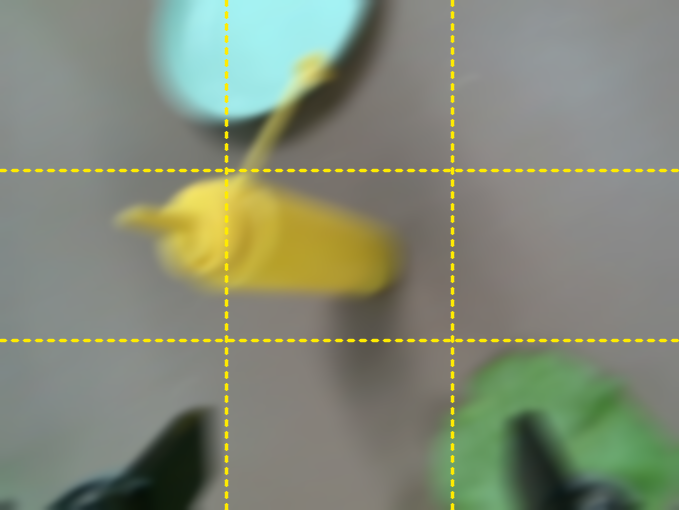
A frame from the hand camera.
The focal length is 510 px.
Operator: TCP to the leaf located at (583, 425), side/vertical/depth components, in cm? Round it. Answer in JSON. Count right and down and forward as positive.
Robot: {"right_cm": 11, "down_cm": 5, "forward_cm": 9}
